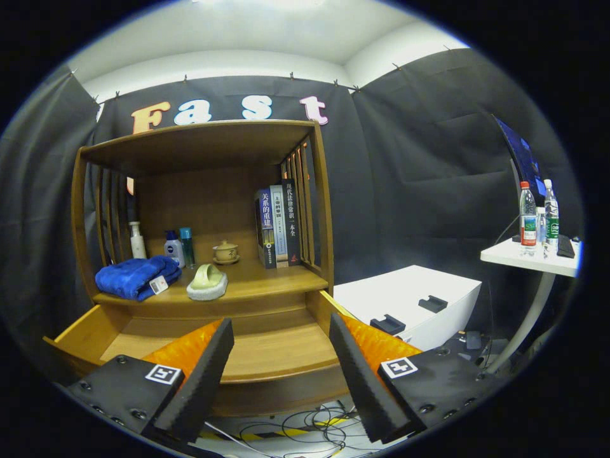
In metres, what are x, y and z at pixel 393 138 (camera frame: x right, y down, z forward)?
(0.627, -0.705, 1.215)

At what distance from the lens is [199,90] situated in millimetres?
886

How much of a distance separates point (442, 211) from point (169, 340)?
1.36m

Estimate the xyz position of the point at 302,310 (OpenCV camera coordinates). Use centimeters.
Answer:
(-0.1, 25.2, 52.4)

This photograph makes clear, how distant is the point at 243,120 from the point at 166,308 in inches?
21.99

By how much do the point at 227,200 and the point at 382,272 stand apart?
112.6cm

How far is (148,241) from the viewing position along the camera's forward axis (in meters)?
0.60

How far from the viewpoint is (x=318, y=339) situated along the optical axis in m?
0.38

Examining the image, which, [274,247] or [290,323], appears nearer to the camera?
[290,323]

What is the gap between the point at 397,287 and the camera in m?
0.68

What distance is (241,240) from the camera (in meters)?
0.72

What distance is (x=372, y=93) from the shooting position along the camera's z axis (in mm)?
1235

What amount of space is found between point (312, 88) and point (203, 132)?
1.23m

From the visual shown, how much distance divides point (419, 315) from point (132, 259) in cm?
77.6

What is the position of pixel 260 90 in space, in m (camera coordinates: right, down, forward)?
(-0.241, -1.020, 1.024)

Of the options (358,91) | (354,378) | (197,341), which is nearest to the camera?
(354,378)

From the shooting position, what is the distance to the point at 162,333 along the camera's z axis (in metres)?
0.35

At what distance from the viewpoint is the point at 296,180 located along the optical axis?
58.1cm

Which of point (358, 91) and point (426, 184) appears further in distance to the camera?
point (358, 91)

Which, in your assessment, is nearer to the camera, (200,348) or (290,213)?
(200,348)

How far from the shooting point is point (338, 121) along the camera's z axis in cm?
121.4

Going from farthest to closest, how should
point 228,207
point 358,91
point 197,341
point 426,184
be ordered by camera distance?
point 358,91 > point 426,184 > point 228,207 > point 197,341

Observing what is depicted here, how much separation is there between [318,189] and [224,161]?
37.1 centimetres
